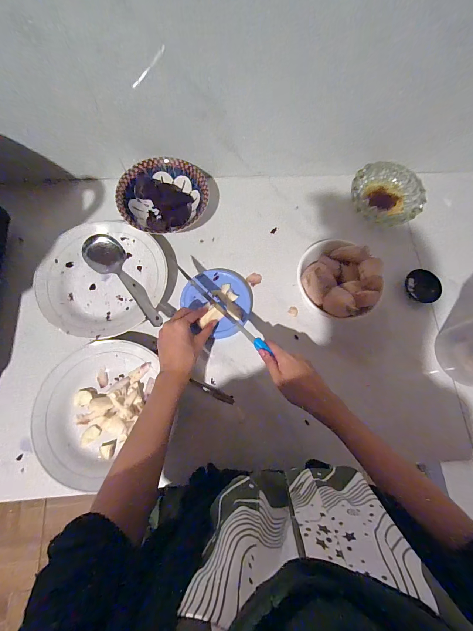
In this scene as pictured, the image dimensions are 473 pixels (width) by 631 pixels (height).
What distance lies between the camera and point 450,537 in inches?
11.27

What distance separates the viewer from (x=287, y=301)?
552 mm

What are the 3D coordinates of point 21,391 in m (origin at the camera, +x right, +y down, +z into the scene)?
(-0.375, 0.132, 0.499)

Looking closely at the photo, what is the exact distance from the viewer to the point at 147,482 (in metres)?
0.313

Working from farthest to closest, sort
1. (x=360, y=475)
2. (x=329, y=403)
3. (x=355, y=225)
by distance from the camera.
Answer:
(x=355, y=225)
(x=329, y=403)
(x=360, y=475)

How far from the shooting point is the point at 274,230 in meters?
0.585

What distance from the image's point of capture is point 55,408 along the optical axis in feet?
1.468

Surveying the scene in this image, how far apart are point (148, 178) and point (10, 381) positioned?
0.444m

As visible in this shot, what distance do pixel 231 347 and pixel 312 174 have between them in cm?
44.0

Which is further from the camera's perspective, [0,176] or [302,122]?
[302,122]

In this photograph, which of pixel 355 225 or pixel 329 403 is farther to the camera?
pixel 355 225

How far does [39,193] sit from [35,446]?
48.0 cm

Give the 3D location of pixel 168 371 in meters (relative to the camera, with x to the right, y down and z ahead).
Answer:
(-0.095, 0.078, 0.400)

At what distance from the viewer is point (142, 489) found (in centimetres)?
30.3

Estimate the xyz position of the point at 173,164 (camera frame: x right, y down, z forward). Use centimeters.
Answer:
(-12.3, -29.4, 56.0)

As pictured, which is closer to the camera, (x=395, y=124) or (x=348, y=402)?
(x=348, y=402)

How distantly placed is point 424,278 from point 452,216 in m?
0.274

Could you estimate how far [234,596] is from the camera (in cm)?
17.1

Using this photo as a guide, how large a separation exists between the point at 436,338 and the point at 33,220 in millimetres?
812

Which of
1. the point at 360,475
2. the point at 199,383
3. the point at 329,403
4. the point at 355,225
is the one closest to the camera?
the point at 360,475

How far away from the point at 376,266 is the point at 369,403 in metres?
0.241

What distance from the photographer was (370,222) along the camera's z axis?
58.1cm

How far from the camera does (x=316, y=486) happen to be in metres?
0.289
